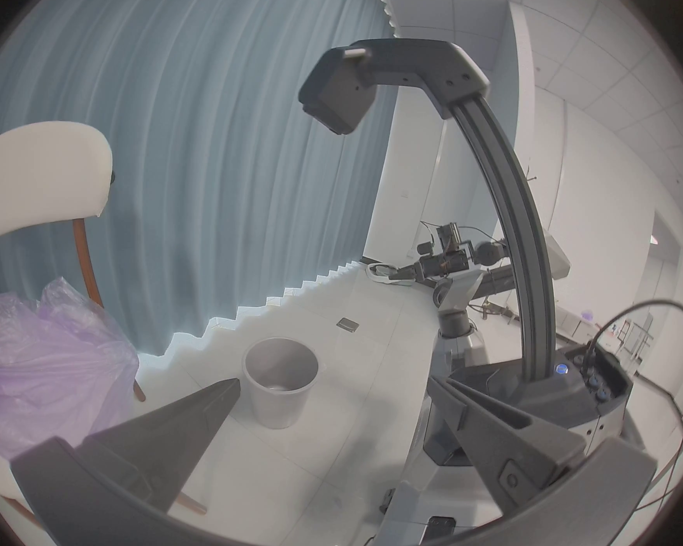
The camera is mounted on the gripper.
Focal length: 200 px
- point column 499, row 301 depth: 201.1 cm.
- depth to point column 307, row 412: 62.0 cm.
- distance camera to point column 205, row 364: 67.5 cm.
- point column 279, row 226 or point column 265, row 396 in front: Point column 265, row 396.
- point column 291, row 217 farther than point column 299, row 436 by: 61.7 cm.
